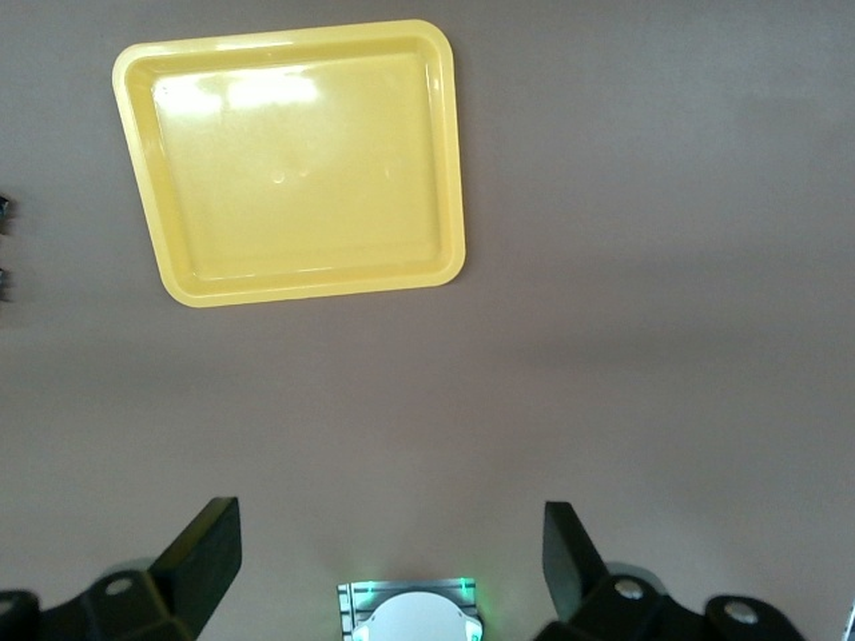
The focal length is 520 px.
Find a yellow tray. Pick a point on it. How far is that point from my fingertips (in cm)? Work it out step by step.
Where the fingertips would meet: pixel (396, 510), depth ~ 16.4 cm
Yellow tray: pixel (293, 160), depth ~ 55.7 cm
Ahead = object depth - fingertip depth = 55.7 - 16.4 = 39.3 cm
Right of the fingertips ~ -13.8 cm
Down from the fingertips ~ -23.4 cm
Distance = sqrt(ahead**2 + right**2 + down**2) = sqrt(39.3**2 + (-13.8)**2 + (-23.4)**2) = 47.8 cm
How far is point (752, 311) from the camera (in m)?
0.628
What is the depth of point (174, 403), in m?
0.641
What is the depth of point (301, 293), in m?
0.574
